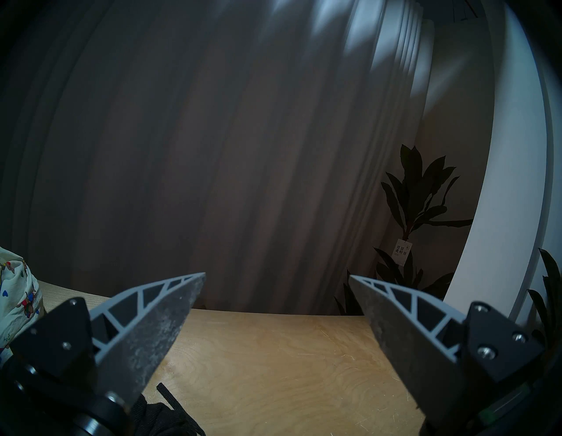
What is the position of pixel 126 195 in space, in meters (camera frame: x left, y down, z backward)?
(0.583, -0.084, -0.773)

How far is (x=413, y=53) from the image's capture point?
1215mm

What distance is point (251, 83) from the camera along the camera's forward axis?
888 mm

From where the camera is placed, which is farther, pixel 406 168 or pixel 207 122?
pixel 406 168

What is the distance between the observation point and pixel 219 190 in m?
0.927

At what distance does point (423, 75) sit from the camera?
131.3 cm

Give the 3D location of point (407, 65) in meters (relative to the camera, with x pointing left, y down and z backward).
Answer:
(-0.858, -1.001, -1.210)

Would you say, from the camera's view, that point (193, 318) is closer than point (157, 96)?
Yes

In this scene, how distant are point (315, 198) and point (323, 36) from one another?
840 mm

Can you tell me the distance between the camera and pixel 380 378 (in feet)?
1.348

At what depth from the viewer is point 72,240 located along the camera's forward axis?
2.322 feet

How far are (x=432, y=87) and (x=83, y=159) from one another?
213.7 centimetres

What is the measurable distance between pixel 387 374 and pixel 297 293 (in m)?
0.762

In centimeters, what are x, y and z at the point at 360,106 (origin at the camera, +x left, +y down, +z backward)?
(-45.6, -61.2, -111.7)

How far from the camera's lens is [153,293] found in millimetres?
80

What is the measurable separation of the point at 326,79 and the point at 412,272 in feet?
3.509

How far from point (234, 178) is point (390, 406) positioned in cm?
90.3

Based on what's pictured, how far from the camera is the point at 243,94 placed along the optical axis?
2.908 ft

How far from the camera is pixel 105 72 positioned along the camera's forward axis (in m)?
0.646

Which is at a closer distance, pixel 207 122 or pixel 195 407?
pixel 195 407

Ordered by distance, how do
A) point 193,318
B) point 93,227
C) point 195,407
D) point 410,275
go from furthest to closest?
point 410,275 > point 93,227 > point 193,318 > point 195,407

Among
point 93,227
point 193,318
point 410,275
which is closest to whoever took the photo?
point 193,318

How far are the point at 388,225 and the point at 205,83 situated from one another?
1.346 m
